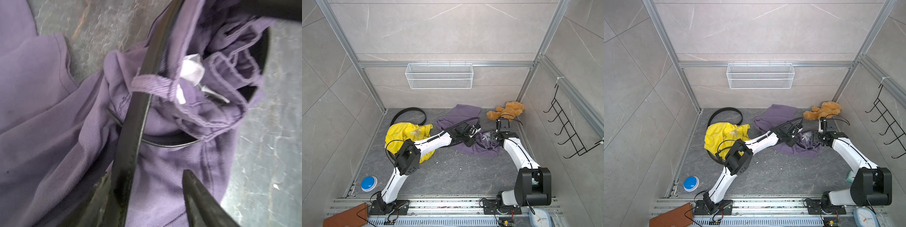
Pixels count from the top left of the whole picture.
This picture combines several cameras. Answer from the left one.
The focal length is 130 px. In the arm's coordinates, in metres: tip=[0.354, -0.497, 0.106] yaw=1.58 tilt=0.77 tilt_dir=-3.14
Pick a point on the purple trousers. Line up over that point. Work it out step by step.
Purple trousers: at (45, 128)
Going straight down, the gripper lands at: (147, 166)
Offset right in the picture ≈ -0.136 m
Offset up in the picture ≈ 0.047 m
Picture right, in the arm's axes = (cos(yaw), sin(yaw)) = (cos(1.58), sin(1.58)) = (-0.009, 1.000)
Picture up, in the arm's axes = (-sin(yaw), cos(yaw)) = (-1.000, -0.009)
Move = offset right × picture right + offset up × picture up = -0.136 × (-0.009, 1.000) + 0.047 × (-1.000, -0.009) = (-0.046, -0.136) m
Target = tip + move = (0.354, -0.497) + (-0.046, -0.136) = (0.308, -0.633) m
Length of the move = √((-0.046)² + (-0.136)²) = 0.144 m
Lined up already (within 0.02 m)? 0.144 ≥ 0.02, so no
